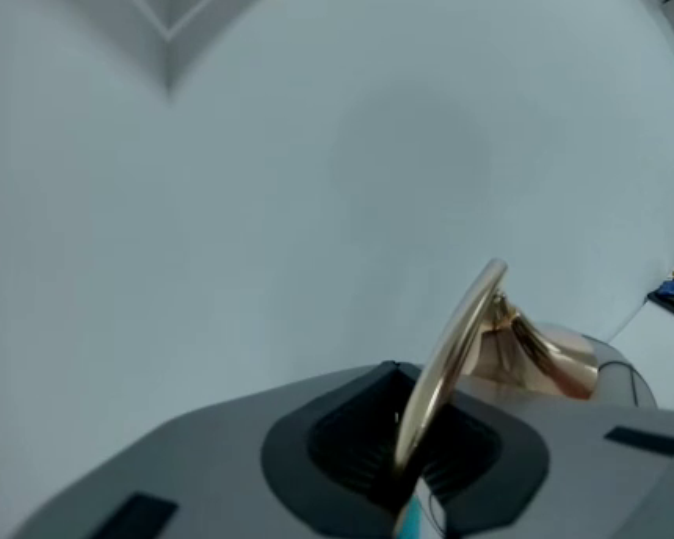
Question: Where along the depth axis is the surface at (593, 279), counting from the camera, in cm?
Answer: Looks like 32.8 centimetres.

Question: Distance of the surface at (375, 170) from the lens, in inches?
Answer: 13.1 inches.

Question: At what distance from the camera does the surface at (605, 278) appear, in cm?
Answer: I'd estimate 32.5 centimetres.

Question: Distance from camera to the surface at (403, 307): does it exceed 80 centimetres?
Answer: no

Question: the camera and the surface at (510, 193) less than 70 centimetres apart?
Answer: yes

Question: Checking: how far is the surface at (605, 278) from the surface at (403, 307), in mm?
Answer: They're about 497 millimetres apart.

